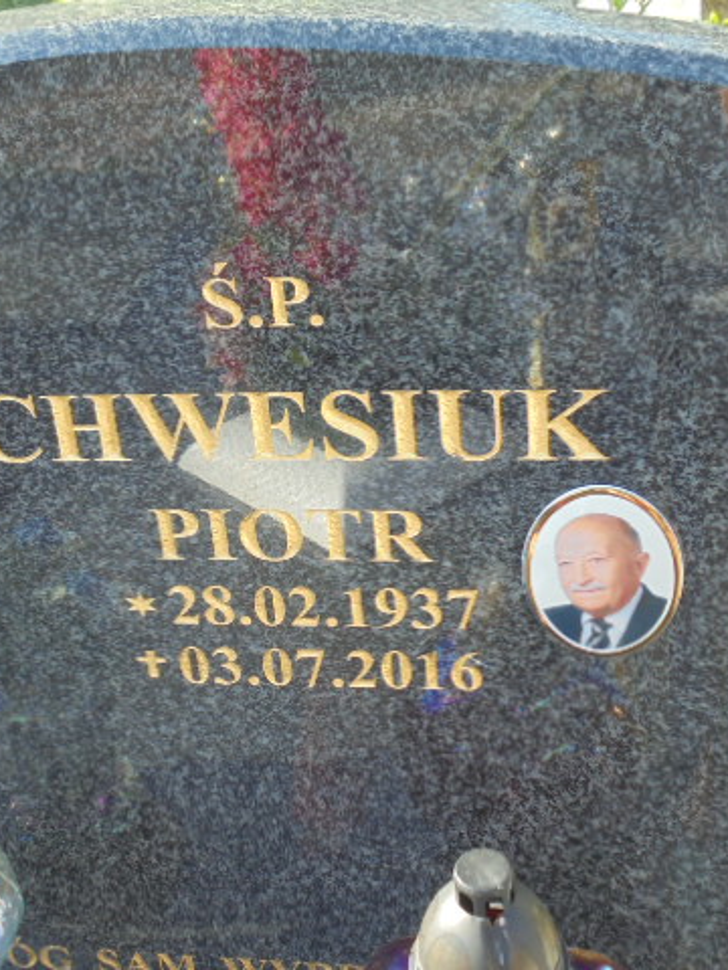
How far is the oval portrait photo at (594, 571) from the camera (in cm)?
90.6
